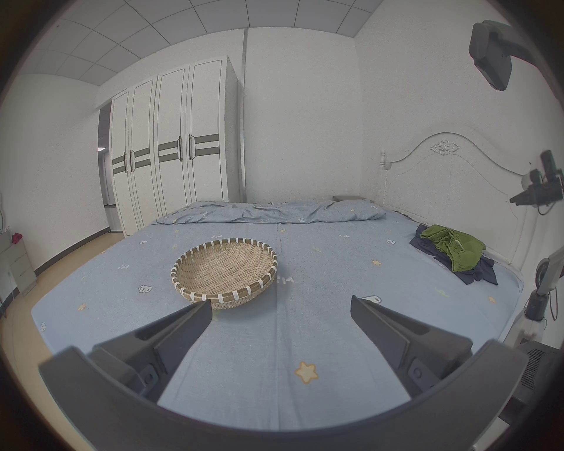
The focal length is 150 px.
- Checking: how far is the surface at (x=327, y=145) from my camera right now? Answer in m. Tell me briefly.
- Somewhere near 1.747 m.
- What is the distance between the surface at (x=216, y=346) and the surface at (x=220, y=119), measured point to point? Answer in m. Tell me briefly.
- Roughly 1.555 m.
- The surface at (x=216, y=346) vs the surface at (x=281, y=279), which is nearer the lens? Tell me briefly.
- The surface at (x=216, y=346).
